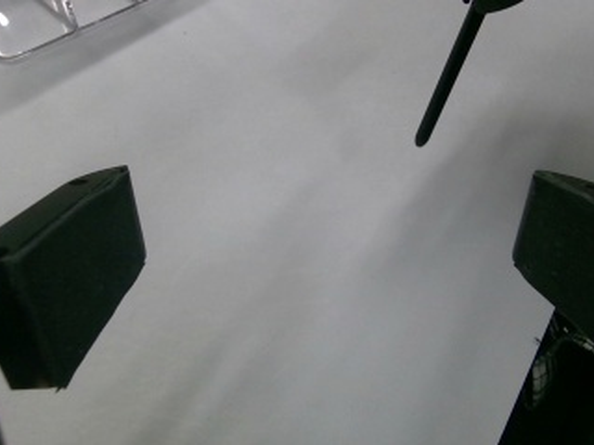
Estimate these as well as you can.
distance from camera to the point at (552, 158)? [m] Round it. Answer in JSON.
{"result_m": 0.26}
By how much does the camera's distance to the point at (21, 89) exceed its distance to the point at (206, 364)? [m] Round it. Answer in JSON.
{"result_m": 0.05}
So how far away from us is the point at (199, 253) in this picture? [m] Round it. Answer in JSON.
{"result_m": 0.18}
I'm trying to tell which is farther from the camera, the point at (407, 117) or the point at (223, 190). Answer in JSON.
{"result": "point at (407, 117)"}
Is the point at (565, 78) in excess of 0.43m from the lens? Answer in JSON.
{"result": false}
